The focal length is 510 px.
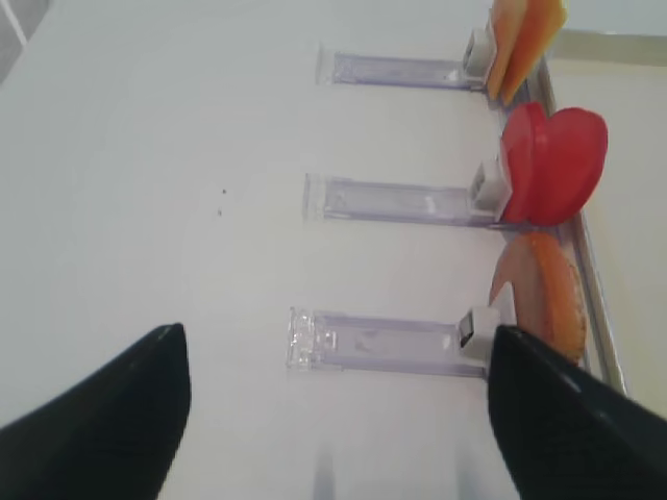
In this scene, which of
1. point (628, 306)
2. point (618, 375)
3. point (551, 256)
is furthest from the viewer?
point (628, 306)

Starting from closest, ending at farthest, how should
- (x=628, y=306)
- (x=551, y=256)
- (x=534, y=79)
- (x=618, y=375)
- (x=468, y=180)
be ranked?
(x=551, y=256), (x=618, y=375), (x=628, y=306), (x=468, y=180), (x=534, y=79)

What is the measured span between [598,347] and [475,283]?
85mm

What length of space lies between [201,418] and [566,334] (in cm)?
20.7

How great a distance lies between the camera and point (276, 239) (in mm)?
373

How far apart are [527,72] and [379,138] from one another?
132mm

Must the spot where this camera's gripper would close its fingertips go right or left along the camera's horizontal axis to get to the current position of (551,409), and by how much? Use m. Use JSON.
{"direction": "right", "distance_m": 0.038}

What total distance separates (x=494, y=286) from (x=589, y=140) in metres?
0.113

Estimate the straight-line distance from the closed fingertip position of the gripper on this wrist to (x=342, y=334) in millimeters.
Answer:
217

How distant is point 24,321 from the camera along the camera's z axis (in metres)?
0.334

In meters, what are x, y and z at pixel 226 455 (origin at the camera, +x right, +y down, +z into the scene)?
(-0.061, 0.130, 0.292)

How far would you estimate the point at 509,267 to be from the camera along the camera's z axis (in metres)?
0.296

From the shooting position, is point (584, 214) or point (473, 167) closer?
point (584, 214)

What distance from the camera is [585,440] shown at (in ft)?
0.268

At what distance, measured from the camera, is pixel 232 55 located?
486mm

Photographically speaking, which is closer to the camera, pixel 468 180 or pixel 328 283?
pixel 328 283

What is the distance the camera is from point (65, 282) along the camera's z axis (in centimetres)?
35.0

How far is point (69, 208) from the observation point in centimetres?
38.4

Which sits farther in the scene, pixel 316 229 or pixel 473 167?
pixel 473 167

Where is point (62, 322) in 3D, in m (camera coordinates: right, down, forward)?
(-0.177, 0.062, 0.334)

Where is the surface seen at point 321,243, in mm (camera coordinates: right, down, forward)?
(-10, 12, 373)

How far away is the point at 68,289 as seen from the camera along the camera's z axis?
13.68 inches

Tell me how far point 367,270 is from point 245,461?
14.4 cm

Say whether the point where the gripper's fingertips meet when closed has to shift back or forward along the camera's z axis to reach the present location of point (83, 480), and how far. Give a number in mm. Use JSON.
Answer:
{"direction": "back", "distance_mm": 47}

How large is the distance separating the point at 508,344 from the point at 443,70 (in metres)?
0.411

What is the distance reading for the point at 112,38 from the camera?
0.497m

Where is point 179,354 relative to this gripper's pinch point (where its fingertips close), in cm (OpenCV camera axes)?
(-3.6, 0.1, -0.6)
